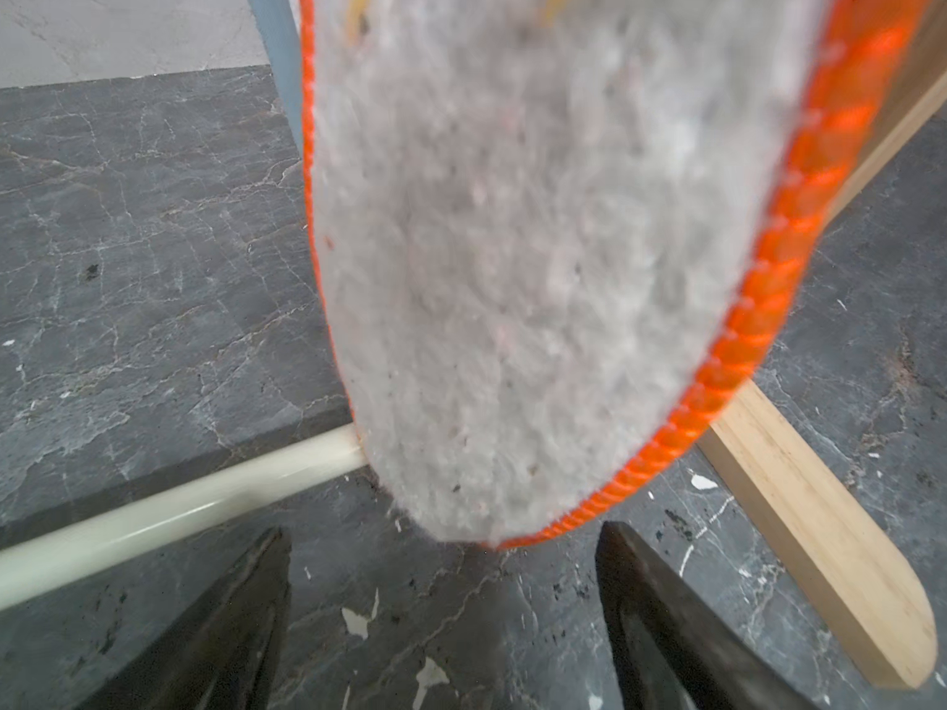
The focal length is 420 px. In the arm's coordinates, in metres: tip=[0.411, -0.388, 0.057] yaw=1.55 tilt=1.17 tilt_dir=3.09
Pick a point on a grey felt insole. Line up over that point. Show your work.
Grey felt insole: pixel (528, 256)
Spot straight below the gripper: (435, 590)
Error right in the image: about 0.004 m
Error up in the image: about 0.016 m
Image right, in the arm's axes = (cos(yaw), sin(yaw)) = (cos(1.55), sin(1.55)) = (0.021, 1.000)
Image up, in the arm's axes = (-sin(yaw), cos(yaw)) = (-1.000, 0.021)
Move = error right * image right + error up * image up = 0.004 * (0.021, 1.000) + 0.016 * (-1.000, 0.021) = (-0.016, 0.004) m
Goal = tip + move = (0.411, -0.388) + (-0.016, 0.004) = (0.395, -0.384) m
Length of the move = sqrt((-0.016)^2 + 0.004^2) = 0.016 m
Lined up before moving (within 0.02 m)? 0.016 < 0.02, so yes
